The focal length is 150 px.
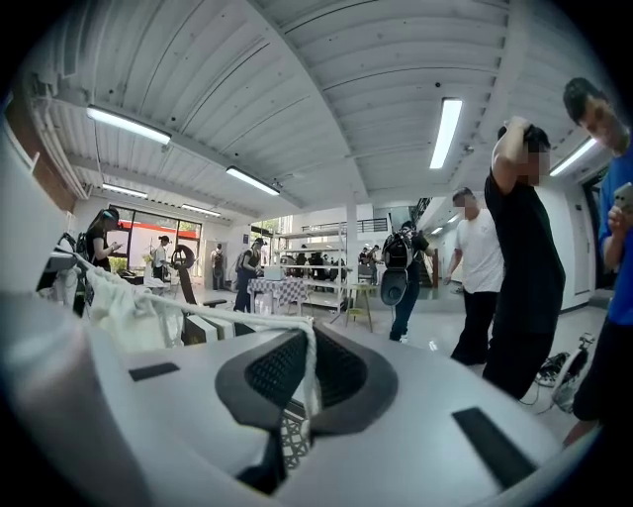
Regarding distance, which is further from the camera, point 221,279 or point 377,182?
point 221,279

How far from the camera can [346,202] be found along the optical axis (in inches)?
143.07

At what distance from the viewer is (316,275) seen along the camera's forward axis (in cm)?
415.9

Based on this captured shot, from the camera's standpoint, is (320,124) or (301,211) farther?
(301,211)

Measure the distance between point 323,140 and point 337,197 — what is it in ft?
6.469

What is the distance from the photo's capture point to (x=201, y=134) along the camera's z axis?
1538 millimetres

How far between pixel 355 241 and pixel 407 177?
6.104 feet

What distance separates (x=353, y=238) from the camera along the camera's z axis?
3.573 m

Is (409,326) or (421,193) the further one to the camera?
(421,193)

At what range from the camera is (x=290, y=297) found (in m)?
2.406

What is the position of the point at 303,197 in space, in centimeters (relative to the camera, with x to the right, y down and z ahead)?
(-29.9, -139.9, 389.8)

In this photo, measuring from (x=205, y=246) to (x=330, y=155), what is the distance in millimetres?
4795

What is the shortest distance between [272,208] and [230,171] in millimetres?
2618

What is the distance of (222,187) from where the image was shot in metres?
3.158

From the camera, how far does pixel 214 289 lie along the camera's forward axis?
4582 millimetres

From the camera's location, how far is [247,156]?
7.301 ft

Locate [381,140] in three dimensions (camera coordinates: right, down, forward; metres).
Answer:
(0.999, -1.627, 1.822)
